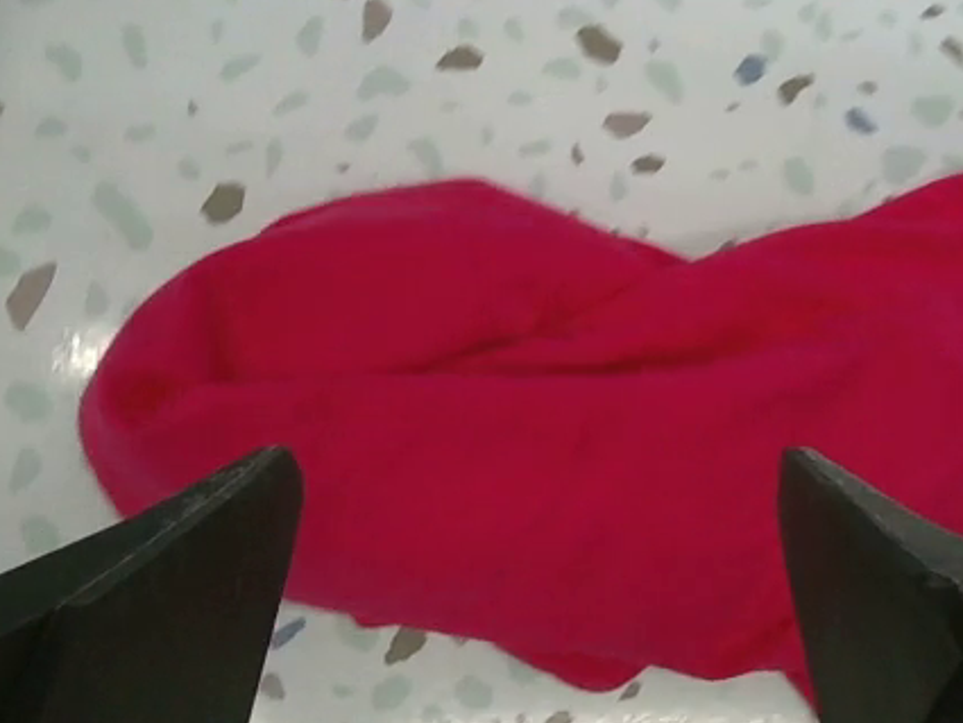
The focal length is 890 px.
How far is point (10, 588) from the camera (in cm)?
8.7
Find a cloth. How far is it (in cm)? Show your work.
Position in the image: (535, 411)
Opposite edges: (639, 244), (652, 663)
Span in the image = √((652 − 639)² + (663 − 244)²) = 419 px
True span ≈ 16.2 cm
Distance from the camera = focal length × true span / span in the image = 890 × 16.2 / 419 = 34.4 cm
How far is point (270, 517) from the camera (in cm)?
13.4
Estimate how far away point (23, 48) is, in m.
0.351
